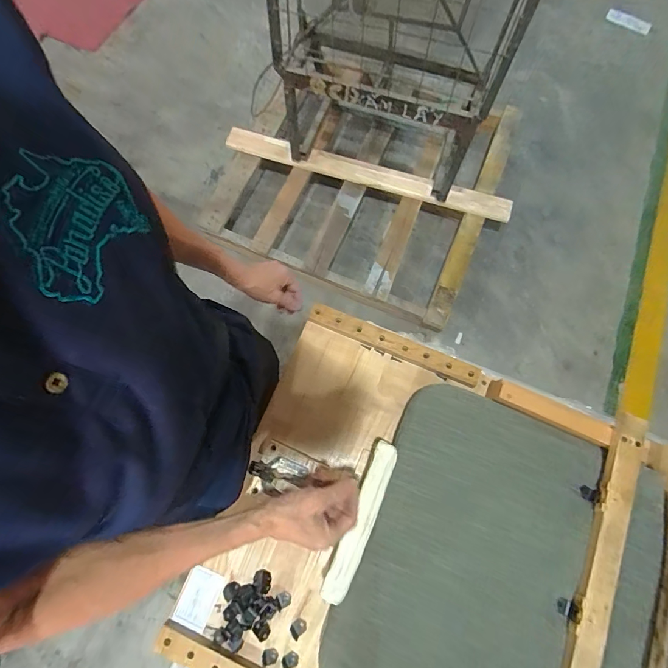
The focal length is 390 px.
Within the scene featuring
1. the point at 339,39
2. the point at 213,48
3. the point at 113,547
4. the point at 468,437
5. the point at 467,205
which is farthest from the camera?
the point at 213,48

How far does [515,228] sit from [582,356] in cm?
54.6

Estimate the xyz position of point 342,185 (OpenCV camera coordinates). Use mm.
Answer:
(32, -579, 1512)

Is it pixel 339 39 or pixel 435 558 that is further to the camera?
pixel 339 39

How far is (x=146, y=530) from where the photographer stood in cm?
40.1

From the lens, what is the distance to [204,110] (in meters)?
1.62

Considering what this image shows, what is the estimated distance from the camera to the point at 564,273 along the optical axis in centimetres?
152.3

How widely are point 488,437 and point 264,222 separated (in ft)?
3.91

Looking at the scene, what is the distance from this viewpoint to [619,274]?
1.60m

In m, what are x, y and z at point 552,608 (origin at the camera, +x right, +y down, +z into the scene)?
(0.282, 0.354, 0.498)

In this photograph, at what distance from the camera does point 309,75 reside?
116.3cm

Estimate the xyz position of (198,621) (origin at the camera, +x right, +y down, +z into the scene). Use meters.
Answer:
(-0.191, 0.405, 0.545)

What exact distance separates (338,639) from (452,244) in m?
1.33

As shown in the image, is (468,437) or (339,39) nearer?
(468,437)

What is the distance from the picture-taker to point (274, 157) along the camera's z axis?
4.890ft

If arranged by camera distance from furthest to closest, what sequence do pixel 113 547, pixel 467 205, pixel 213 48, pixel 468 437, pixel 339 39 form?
pixel 213 48
pixel 467 205
pixel 339 39
pixel 468 437
pixel 113 547

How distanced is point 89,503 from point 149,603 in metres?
1.26

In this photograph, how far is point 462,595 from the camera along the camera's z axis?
497 mm

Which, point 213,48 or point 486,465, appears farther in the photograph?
point 213,48

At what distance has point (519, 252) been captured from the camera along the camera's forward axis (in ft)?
4.93

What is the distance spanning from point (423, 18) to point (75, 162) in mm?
1182

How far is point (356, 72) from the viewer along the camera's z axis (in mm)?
1163

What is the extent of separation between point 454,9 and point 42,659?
2.15 metres
